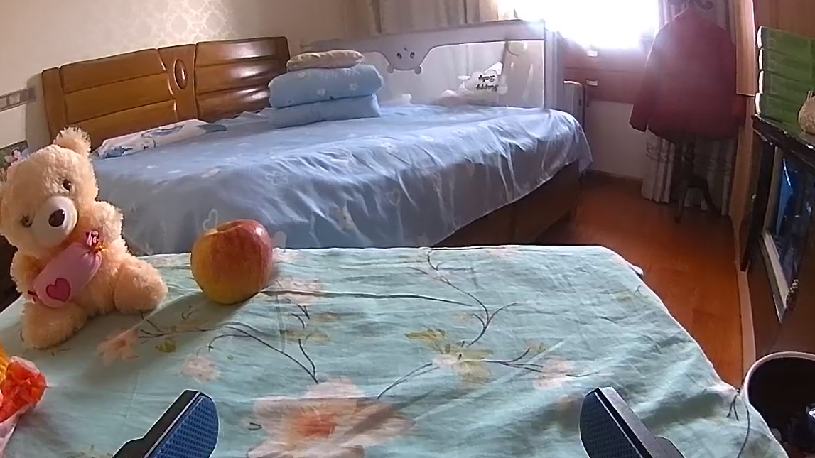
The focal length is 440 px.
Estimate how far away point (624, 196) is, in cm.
236.0
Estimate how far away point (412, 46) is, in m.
2.311
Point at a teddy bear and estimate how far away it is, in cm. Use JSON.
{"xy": [62, 241], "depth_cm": 34.9}
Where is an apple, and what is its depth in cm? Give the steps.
Pixel: (231, 260)
Edge pixels: (224, 223), (242, 303)
Apparent size = sqrt((242 - 224)**2 + (303 - 223)**2) = 82 px
Physical size ~ 8.4 cm
Depth = focal length * physical size / apparent size = 440 * 8.4 / 82 = 45.1 cm
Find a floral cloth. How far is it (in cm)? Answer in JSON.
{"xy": [418, 369], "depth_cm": 33.0}
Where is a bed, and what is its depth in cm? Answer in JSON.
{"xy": [347, 170], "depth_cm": 83.5}
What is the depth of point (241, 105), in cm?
269.6
